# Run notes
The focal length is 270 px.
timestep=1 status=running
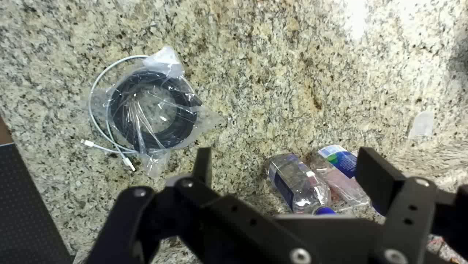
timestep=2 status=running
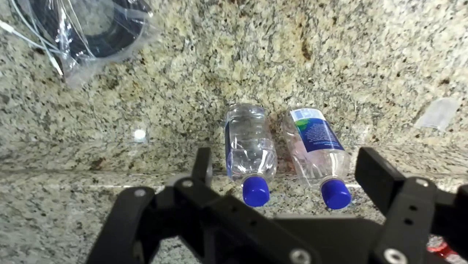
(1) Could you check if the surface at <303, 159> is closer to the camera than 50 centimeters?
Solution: yes
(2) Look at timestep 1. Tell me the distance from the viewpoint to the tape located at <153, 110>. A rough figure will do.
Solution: ~42 centimeters
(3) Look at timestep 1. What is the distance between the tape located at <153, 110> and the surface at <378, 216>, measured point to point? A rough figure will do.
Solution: ~43 centimeters
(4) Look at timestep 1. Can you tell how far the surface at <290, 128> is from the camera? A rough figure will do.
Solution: ~51 centimeters
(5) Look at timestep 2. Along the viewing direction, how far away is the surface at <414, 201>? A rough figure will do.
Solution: ~10 centimeters
